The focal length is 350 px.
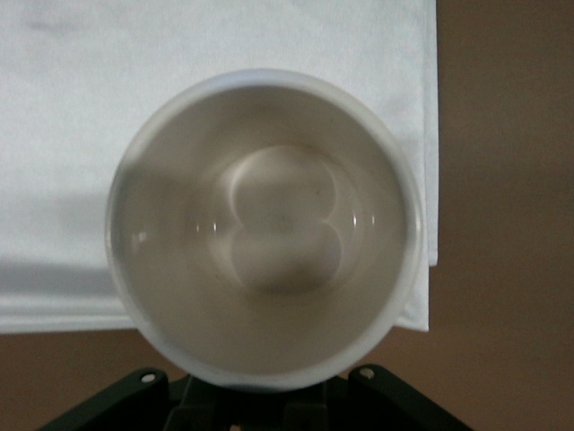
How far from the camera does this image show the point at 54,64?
0.767 feet

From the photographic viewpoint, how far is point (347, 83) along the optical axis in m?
0.23

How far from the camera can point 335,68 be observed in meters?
0.22

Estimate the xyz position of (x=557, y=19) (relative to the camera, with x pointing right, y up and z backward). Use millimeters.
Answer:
(171, 126, -220)

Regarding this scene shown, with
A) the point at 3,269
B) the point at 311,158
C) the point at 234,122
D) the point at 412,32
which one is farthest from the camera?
the point at 3,269

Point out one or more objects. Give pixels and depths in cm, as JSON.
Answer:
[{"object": "white mug", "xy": [264, 233], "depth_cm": 18.9}]

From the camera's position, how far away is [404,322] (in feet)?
0.76

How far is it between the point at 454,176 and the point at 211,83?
0.593ft

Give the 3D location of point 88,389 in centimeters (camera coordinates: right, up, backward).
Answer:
(-15.0, -12.8, -25.6)

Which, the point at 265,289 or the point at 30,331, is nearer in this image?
the point at 265,289

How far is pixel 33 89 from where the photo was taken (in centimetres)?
23.6

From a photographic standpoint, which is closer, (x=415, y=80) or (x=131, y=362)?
(x=415, y=80)

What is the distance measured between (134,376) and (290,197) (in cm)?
11.0

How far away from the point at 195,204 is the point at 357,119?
8.6cm

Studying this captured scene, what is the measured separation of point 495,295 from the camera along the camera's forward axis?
9.40 inches

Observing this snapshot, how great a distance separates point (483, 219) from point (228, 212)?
0.563 ft

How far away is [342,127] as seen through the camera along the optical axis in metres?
0.14

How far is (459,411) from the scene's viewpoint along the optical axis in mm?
247
